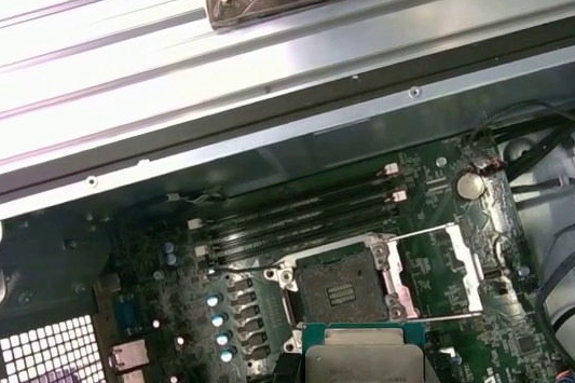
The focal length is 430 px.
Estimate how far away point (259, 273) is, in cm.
31.8
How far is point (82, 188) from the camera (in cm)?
17.6
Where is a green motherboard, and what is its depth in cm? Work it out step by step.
Pixel: (206, 296)
Edges: (148, 356), (533, 267)
Size in pixels = √((533 − 148)² + (356 − 267)²) = 395 px
Real size ≈ 28.4 cm
Distance from the camera = focal length × real size / size in pixels = 430 × 28.4 / 395 = 30.9 cm
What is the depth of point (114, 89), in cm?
34.9
